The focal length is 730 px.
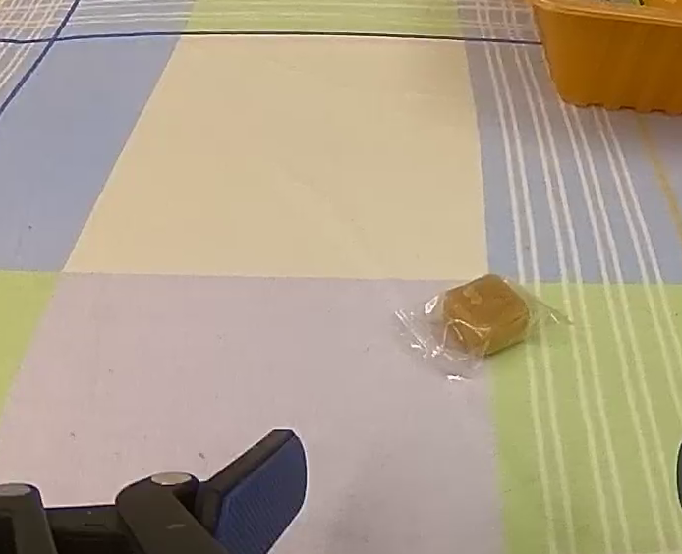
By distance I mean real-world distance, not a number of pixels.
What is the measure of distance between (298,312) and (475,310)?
2.22 inches

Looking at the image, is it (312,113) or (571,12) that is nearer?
(571,12)

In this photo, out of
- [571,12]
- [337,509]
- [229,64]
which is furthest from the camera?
[229,64]

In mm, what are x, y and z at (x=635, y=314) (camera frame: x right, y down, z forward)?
(96, 13, 228)

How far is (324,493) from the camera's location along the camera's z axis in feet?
0.62

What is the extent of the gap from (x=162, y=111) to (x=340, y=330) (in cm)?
15.2

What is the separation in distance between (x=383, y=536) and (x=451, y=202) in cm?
13.6

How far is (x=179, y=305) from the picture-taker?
0.24 m

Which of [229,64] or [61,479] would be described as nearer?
[61,479]

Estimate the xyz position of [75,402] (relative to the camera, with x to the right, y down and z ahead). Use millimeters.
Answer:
(-81, 37, 209)

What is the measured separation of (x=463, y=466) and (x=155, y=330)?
105 millimetres

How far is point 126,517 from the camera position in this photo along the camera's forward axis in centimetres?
9.1

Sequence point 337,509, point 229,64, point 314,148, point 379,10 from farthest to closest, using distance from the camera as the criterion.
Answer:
point 379,10 > point 229,64 > point 314,148 > point 337,509

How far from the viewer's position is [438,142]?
29.9 centimetres

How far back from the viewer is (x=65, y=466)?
19.4 centimetres

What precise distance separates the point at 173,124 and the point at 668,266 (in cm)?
21.2

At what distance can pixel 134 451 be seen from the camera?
19.7 cm

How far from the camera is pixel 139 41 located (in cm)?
36.7

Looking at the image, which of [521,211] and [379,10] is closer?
[521,211]

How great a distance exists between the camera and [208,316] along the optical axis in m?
0.23

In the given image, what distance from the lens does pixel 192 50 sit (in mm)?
359

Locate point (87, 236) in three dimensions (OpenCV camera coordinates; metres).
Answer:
(-0.095, -0.015, 0.262)
